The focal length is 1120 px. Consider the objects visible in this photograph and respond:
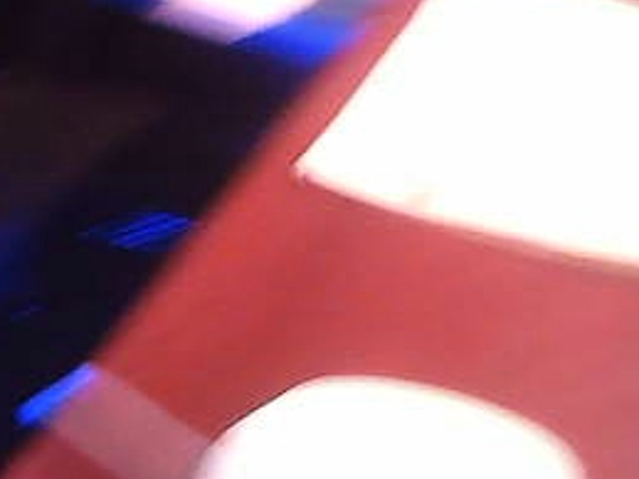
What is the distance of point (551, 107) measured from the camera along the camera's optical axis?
0.626 metres

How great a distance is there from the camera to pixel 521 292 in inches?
19.08

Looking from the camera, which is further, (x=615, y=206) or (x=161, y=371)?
(x=615, y=206)

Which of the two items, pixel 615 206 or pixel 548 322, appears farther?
pixel 615 206

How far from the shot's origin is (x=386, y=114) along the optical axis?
591 millimetres

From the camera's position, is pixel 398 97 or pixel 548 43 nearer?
pixel 398 97

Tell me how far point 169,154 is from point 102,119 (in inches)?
2.89

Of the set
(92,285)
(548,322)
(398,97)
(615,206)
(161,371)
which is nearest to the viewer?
(161,371)

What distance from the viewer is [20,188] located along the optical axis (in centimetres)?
97.6

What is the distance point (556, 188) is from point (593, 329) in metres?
0.104

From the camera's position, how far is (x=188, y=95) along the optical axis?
44.37 inches

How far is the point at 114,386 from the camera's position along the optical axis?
40.4cm

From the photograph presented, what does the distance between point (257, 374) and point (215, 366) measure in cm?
1.5

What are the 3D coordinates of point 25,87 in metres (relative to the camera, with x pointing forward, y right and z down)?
(1.092, -0.263, -0.137)

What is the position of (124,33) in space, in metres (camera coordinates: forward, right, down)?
(1.106, -0.179, -0.192)

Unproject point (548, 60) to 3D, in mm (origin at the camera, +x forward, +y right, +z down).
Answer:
(676, 139, -109)

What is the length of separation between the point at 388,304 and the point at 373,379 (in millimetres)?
47

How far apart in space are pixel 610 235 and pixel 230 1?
622mm

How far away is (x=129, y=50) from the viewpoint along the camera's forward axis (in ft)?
3.660

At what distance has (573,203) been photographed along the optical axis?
0.541 meters

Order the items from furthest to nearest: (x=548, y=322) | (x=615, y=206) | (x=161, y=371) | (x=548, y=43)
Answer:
(x=548, y=43) > (x=615, y=206) > (x=548, y=322) > (x=161, y=371)

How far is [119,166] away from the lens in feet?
3.347
